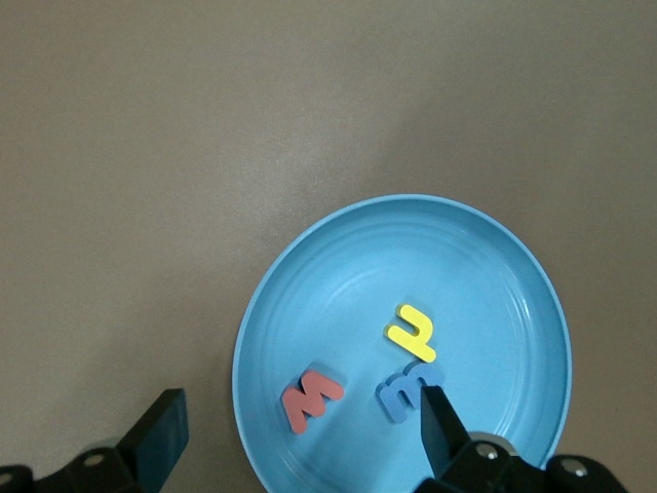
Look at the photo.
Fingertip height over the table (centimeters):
7.1
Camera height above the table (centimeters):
23.8
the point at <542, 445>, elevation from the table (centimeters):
2.3
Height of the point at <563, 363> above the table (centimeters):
2.5
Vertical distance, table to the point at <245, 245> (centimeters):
0.0
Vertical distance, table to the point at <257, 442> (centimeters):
2.0
